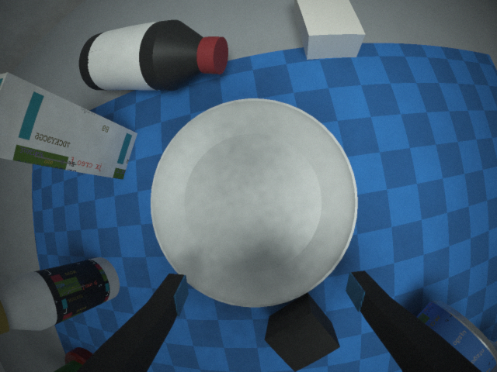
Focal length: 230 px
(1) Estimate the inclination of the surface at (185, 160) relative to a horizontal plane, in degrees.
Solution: 26
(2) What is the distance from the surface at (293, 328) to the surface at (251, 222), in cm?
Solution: 8.1
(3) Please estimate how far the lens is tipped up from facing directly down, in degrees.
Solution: 11
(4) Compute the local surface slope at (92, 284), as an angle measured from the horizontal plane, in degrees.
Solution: 90
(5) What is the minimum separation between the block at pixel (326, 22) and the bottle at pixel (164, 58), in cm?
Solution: 6.2
